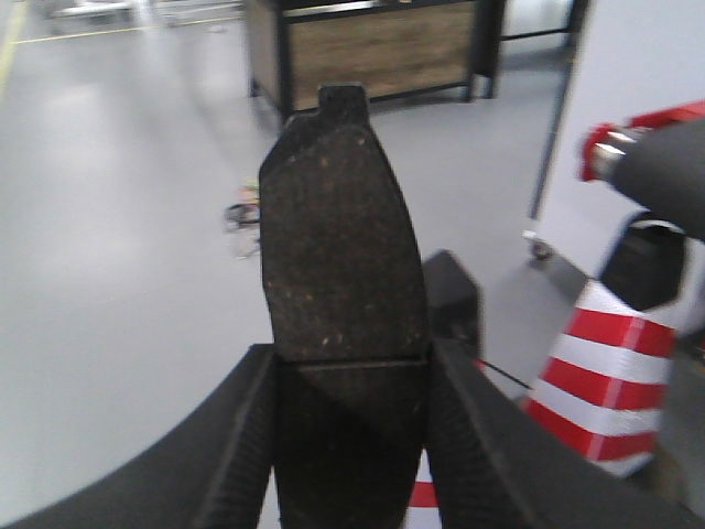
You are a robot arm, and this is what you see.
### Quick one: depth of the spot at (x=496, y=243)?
Approx. 1.97 m

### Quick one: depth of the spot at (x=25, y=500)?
Approx. 1.18 m

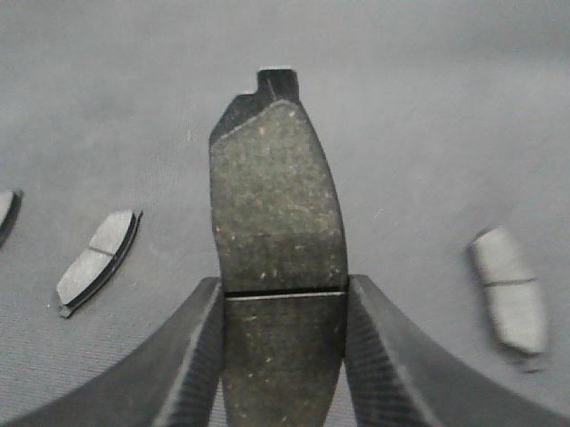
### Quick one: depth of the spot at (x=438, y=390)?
Approx. 0.07 m

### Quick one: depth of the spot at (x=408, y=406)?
Approx. 0.07 m

